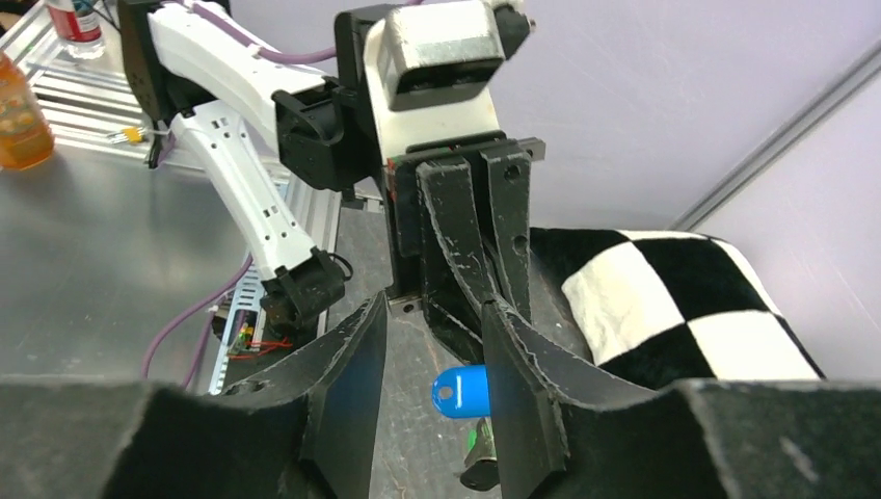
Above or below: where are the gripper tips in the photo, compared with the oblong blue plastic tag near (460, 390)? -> Above.
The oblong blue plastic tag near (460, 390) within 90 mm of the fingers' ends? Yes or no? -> Yes.
